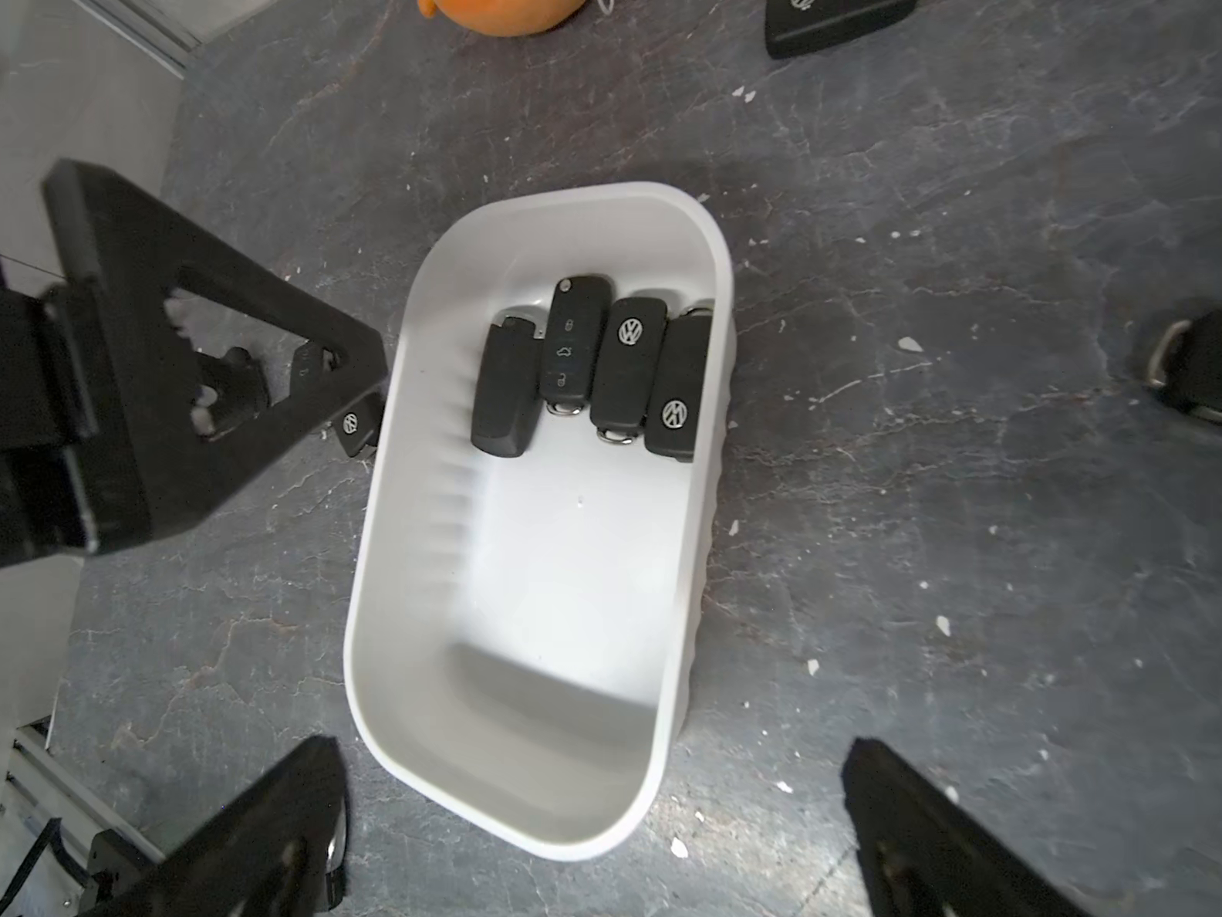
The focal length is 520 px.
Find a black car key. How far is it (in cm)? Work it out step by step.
Pixel: (506, 397)
Opposite edges: (499, 456), (518, 317)
Apparent size = sqrt((518 - 499)**2 + (456 - 317)**2) = 140 px
True size ~ 7.2 cm
Depth = focal length * true size / apparent size = 520 * 7.2 / 140 = 26.7 cm
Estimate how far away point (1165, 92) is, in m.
0.191
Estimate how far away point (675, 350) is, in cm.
24.1
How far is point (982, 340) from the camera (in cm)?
20.6
